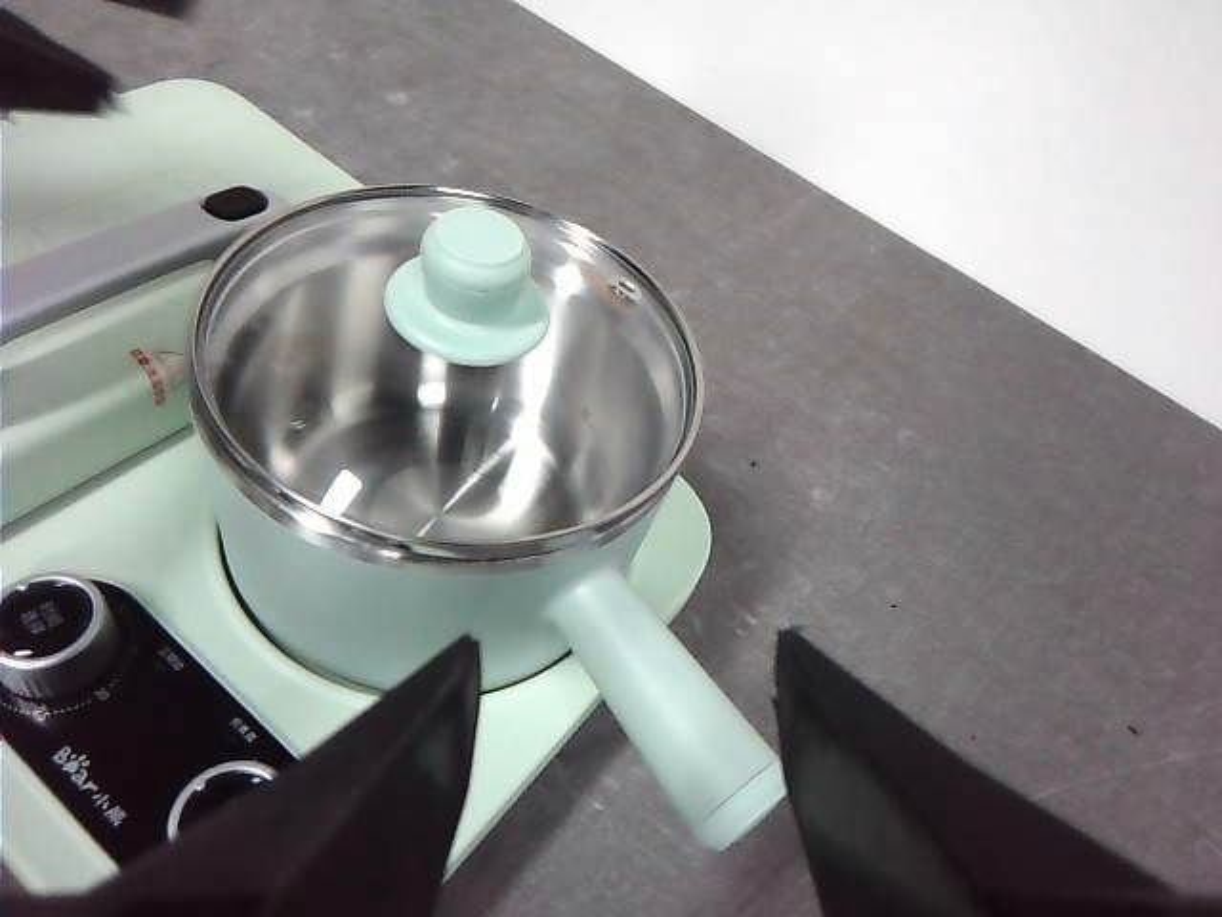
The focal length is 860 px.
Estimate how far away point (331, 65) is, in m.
0.63
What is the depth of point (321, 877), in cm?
7.3
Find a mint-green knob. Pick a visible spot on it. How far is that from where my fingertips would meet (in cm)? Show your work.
Where the fingertips would meet: pixel (633, 662), depth ~ 12.3 cm
Mint-green knob: pixel (464, 300), depth ~ 24.3 cm
Ahead = object depth - fingertip depth = 24.3 - 12.3 = 12.0 cm
Right of the fingertips ~ -4.7 cm
Down from the fingertips ~ -7.3 cm
Straight-line distance = sqrt(ahead**2 + right**2 + down**2) = sqrt(12.0**2 + (-4.7)**2 + (-7.3)**2) = 14.8 cm
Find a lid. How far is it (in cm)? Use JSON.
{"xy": [545, 405], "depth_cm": 30.2}
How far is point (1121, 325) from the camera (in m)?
0.62
